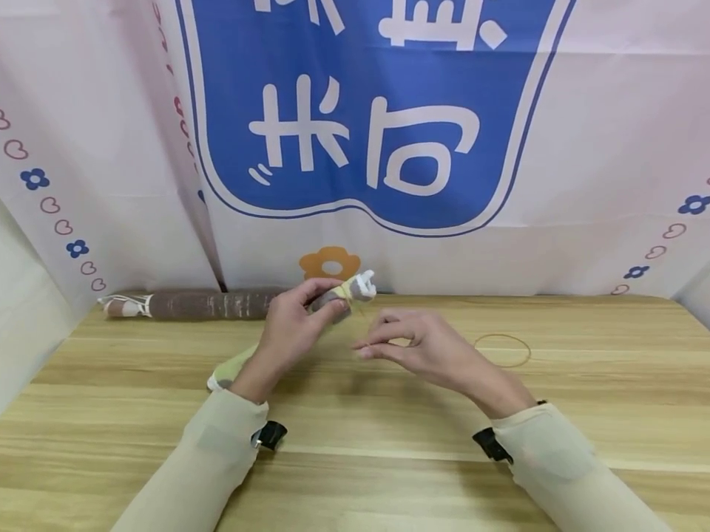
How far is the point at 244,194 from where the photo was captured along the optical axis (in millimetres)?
479

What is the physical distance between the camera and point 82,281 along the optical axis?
575 millimetres

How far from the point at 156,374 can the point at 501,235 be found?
540 millimetres

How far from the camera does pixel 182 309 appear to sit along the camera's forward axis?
1.843ft

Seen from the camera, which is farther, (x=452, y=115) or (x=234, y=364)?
(x=234, y=364)

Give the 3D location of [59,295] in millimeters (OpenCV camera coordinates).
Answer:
(-460, 51, 514)

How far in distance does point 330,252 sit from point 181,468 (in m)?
0.372

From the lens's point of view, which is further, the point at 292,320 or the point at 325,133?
the point at 325,133

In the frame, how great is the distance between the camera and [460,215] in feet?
1.592

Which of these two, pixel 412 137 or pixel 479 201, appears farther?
pixel 479 201

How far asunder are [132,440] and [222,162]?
40.3cm

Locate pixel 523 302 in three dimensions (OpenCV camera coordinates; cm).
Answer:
(28.5, 7.0, 63.6)

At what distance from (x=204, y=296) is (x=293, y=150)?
302 mm

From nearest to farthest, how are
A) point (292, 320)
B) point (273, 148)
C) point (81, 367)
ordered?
point (292, 320)
point (273, 148)
point (81, 367)

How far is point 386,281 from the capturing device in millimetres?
628

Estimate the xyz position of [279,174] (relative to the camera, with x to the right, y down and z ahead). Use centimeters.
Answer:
(-9.9, -13.4, 45.8)

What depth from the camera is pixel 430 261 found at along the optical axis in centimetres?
55.9

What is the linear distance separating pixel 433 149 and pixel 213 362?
17.40 inches

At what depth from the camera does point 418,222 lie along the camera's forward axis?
0.500m

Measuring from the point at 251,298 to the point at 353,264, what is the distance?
180 mm

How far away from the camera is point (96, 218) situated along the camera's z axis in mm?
527

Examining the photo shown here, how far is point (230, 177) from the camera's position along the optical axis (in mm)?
460

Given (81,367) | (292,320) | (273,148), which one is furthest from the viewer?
(81,367)
